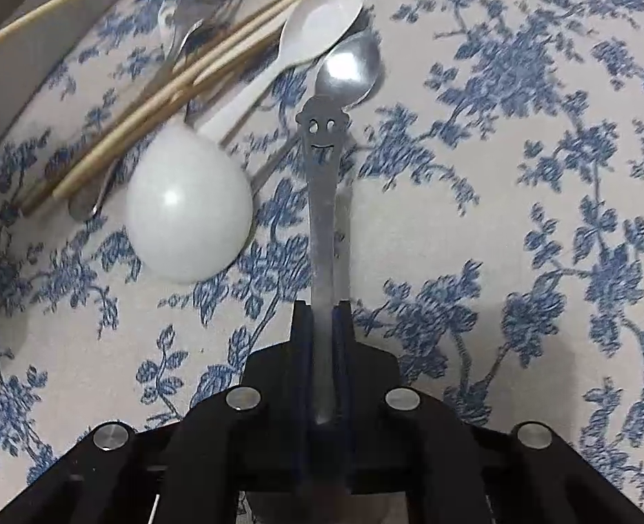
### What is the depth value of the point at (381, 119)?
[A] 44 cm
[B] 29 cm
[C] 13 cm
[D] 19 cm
[D]

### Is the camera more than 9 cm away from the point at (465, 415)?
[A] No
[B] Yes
[B]

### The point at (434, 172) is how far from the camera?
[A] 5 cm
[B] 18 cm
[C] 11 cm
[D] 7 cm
[B]

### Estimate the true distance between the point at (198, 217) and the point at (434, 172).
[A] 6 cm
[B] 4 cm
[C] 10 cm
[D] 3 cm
[C]

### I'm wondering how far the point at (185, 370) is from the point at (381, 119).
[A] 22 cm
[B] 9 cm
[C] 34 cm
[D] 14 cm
[D]

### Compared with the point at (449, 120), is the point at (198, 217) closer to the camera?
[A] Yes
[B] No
[A]

